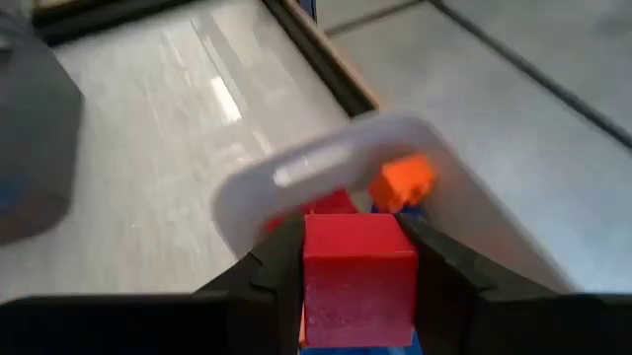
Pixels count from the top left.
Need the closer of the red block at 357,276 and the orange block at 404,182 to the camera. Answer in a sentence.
Between the red block at 357,276 and the orange block at 404,182, the lens is nearest to the red block.
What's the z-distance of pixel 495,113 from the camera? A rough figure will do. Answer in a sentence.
The z-distance from the camera to pixel 495,113 is 47 inches.
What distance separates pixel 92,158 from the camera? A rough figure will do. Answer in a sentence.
Looking through the camera, pixel 92,158 is about 12 inches away.
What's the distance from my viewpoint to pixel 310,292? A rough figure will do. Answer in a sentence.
In camera coordinates, pixel 310,292 has a depth of 3 inches.
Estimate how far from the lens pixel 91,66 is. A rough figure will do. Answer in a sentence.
From where the picture was taken, pixel 91,66 is about 15 inches away.
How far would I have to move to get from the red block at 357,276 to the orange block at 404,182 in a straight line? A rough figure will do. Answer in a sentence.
The real-world distance between the red block at 357,276 and the orange block at 404,182 is approximately 5 inches.
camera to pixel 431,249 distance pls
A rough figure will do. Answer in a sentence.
Pixel 431,249 sits 3 inches from the camera.
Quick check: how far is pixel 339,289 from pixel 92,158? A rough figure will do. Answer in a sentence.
Pixel 339,289 and pixel 92,158 sit about 13 inches from each other.
